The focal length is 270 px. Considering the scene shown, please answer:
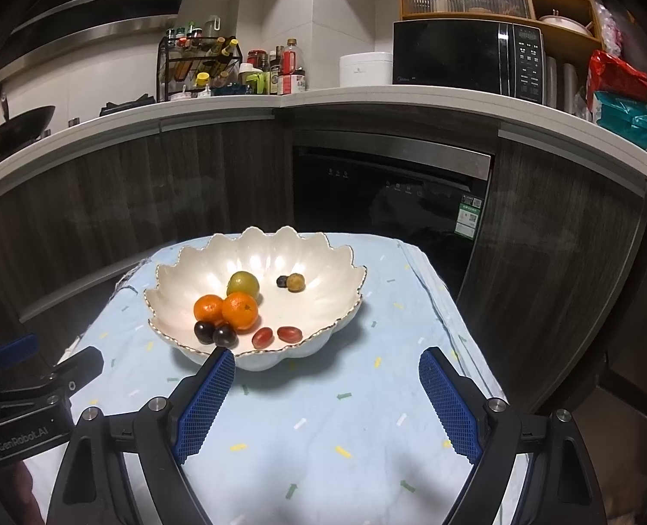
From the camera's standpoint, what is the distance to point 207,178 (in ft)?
2.180

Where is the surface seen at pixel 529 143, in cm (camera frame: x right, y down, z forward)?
(34.7, -20.8, 31.5)

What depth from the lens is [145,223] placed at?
58.2cm

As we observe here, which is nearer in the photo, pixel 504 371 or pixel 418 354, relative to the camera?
pixel 418 354

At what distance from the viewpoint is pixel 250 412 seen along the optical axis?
22.0cm

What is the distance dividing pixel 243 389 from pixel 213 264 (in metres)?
0.226

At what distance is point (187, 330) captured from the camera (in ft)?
0.956

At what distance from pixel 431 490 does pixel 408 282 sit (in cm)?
31.3

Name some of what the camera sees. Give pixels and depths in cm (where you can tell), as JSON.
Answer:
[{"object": "shell bowl", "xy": [323, 253], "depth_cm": 40.4}, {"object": "built-in dishwasher", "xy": [388, 189], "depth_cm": 58.1}, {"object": "wok", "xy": [17, 128]}, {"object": "white countertop", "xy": [366, 96], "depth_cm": 49.0}, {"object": "black microwave", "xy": [466, 57]}]

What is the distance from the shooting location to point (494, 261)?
0.443m

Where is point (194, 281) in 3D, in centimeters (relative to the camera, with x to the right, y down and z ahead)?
(-19.7, 2.7, 37.0)

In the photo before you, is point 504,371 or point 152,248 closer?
point 504,371

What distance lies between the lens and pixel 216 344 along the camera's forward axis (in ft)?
0.917

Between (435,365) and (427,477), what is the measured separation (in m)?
0.156

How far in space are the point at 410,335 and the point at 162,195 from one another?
0.658m

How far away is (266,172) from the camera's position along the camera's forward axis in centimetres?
79.2

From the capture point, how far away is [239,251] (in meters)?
0.429

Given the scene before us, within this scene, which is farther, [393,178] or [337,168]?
[337,168]
